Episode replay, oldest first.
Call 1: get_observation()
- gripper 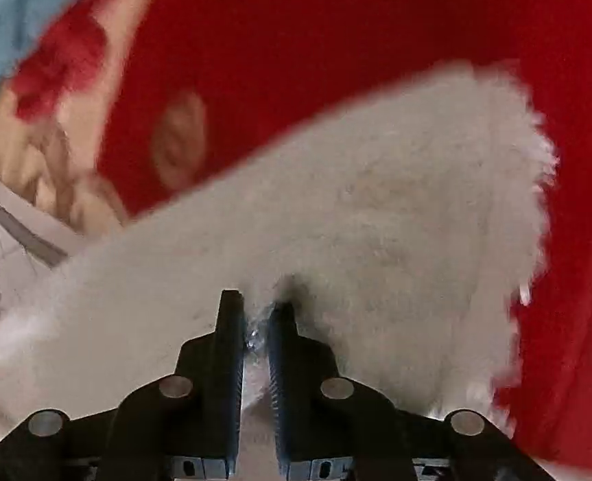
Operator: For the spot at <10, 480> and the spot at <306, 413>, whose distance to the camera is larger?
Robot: spot at <306, 413>
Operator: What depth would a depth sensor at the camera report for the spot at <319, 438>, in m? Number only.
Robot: 0.077
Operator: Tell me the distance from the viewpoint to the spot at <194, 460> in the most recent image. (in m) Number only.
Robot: 0.073
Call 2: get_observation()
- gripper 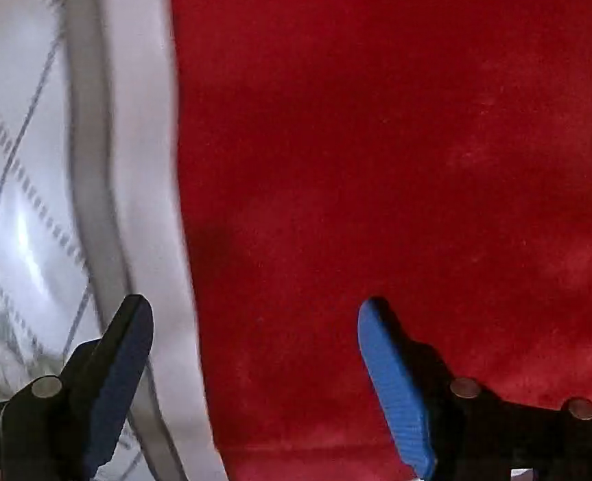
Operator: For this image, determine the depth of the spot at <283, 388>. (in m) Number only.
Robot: 0.147
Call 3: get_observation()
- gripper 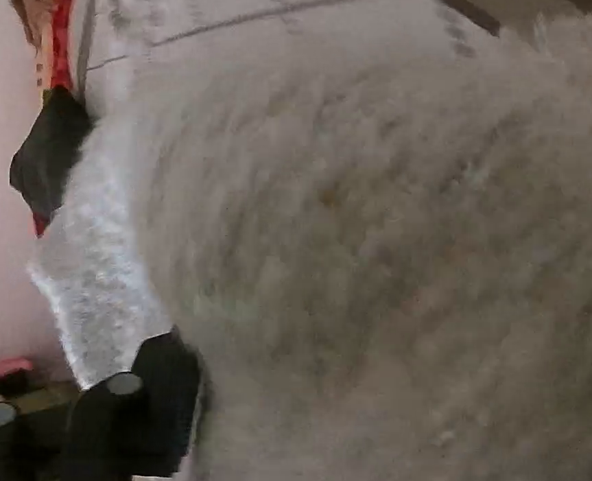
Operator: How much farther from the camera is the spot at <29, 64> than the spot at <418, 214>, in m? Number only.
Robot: 0.851
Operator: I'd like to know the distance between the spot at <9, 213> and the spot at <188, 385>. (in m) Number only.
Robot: 1.435
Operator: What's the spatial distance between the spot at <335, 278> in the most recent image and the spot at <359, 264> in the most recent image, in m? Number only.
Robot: 0.006
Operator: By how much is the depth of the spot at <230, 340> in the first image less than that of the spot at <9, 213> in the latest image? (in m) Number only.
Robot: 1.084
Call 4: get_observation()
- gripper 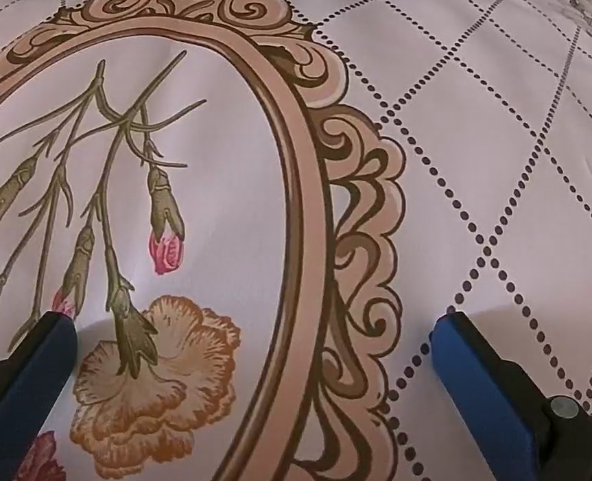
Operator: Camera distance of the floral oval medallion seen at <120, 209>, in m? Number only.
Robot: 0.122
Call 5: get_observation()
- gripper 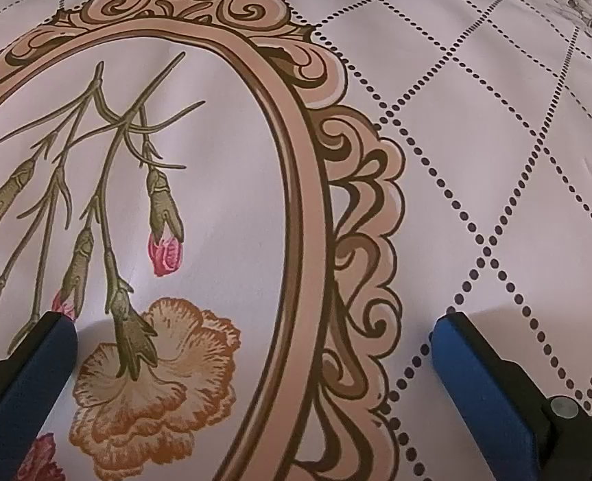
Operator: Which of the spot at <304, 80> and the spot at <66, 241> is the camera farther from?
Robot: spot at <304, 80>
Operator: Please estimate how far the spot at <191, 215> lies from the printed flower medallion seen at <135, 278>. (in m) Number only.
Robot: 0.026
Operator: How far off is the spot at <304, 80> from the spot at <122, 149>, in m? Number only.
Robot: 0.077
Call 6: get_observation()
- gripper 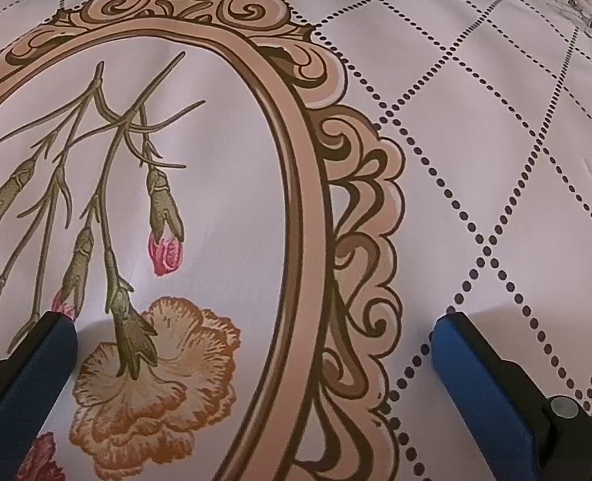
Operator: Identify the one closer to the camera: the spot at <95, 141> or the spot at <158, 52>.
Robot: spot at <95, 141>
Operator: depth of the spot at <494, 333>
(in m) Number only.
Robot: 0.115
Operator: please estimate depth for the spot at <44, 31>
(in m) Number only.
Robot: 0.176
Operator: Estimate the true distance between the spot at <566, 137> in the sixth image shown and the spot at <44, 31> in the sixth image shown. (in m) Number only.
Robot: 0.267
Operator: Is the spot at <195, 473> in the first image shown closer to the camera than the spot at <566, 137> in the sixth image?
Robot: yes
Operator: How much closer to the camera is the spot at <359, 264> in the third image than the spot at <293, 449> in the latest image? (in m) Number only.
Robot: 0.023
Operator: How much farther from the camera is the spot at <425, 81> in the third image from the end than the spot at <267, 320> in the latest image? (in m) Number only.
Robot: 0.055
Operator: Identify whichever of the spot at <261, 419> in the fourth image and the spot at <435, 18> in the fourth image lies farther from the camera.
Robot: spot at <435, 18> in the fourth image
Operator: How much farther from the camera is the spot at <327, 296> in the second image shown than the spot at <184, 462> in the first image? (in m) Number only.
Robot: 0.063
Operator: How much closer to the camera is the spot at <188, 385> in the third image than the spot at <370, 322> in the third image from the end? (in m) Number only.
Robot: 0.023
